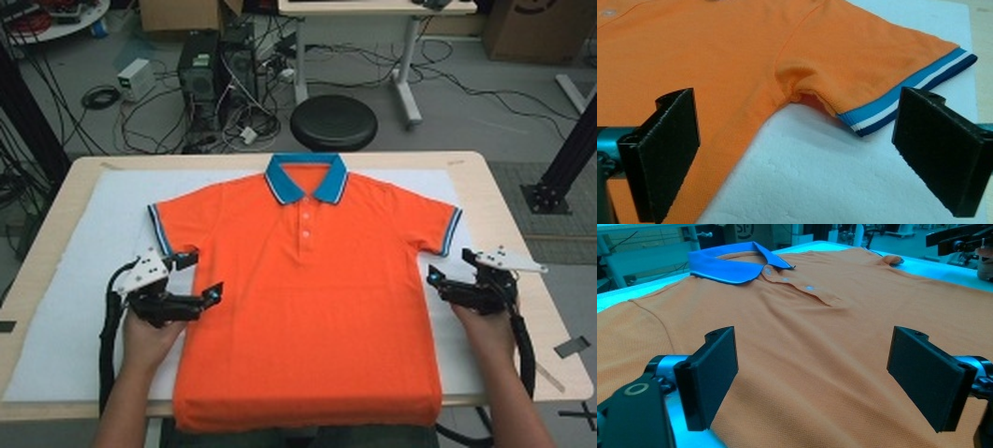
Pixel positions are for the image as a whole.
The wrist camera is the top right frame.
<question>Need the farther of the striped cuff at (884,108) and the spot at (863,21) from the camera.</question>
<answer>the spot at (863,21)</answer>
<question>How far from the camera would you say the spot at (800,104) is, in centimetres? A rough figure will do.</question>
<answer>18 cm</answer>
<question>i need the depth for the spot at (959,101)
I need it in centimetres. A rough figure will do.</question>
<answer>19 cm</answer>
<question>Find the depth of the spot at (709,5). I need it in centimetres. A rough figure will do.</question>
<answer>28 cm</answer>
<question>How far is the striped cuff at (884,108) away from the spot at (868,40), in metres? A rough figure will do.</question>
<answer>0.09 m</answer>
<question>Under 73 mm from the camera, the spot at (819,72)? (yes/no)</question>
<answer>no</answer>
